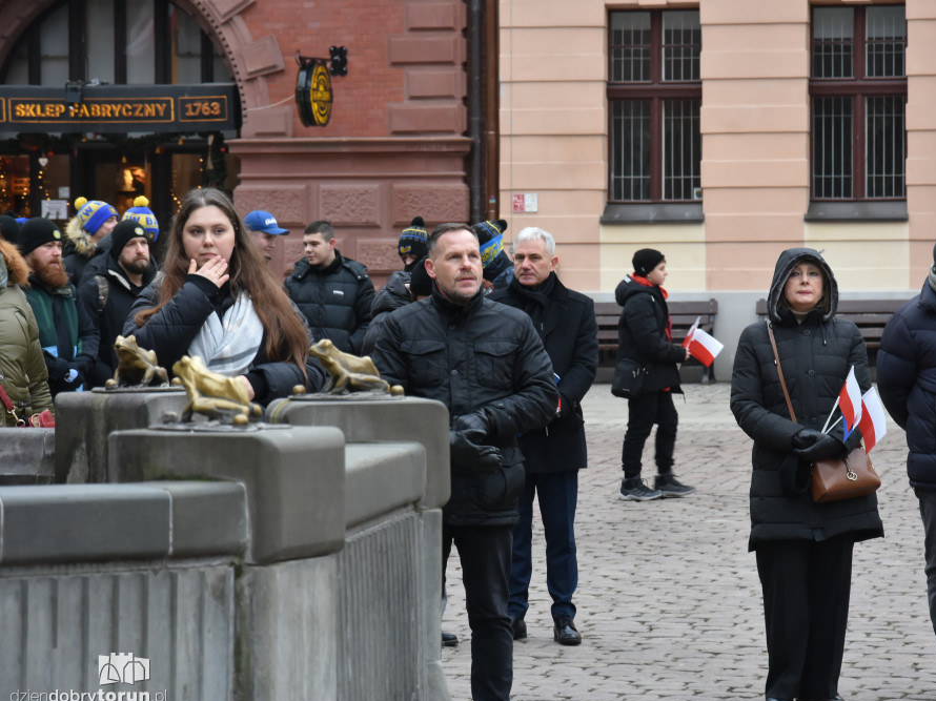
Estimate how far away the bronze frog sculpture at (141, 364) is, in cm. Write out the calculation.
Endpoints: (106, 381), (168, 381)
Real span ≈ 16.8 cm
Span in pixels = 168 - 106 = 62 px
Focal length ≈ 2800 px
Depth = focal length * real span / span in pixels = 2800 * 16.8 / 62 = 758.7 cm
